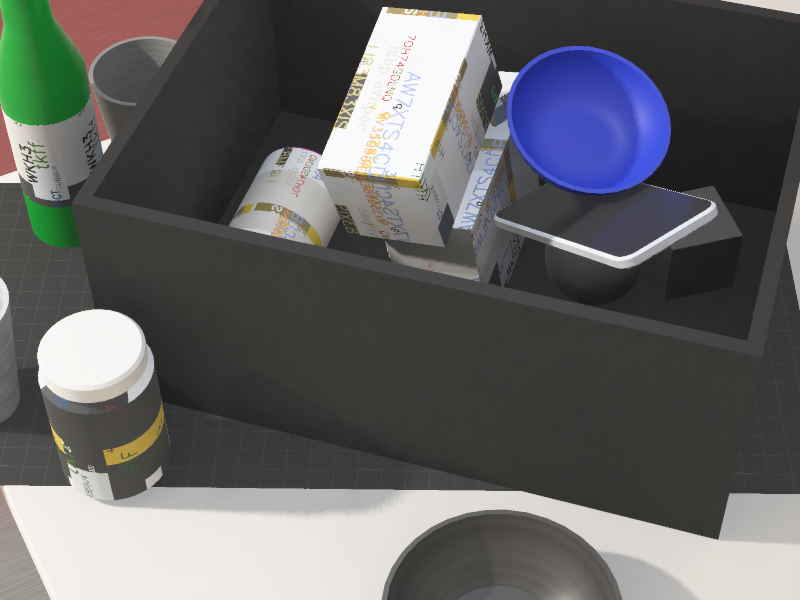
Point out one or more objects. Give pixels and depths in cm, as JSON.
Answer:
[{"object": "bowl", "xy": [588, 120], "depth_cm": 103.8}, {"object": "phone", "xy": [608, 221], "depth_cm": 96.9}]

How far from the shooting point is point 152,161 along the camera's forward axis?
1.01 m

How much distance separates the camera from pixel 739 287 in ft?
3.62

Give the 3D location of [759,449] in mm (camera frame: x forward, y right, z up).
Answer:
(1012, 228, -95)

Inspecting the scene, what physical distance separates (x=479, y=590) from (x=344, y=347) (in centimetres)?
16.4

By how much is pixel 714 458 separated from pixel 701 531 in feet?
0.24

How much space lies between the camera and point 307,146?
1.21 metres

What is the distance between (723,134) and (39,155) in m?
0.47

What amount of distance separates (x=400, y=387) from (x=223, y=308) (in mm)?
116

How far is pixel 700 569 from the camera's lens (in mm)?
953

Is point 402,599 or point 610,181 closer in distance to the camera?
point 402,599

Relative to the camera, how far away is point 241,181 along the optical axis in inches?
46.48

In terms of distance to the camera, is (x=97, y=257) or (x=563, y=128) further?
(x=563, y=128)

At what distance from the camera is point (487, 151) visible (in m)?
1.05

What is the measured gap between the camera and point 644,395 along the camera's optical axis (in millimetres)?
892

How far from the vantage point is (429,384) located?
94.4 centimetres

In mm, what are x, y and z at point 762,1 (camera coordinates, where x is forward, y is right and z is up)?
(1327, 301, 248)
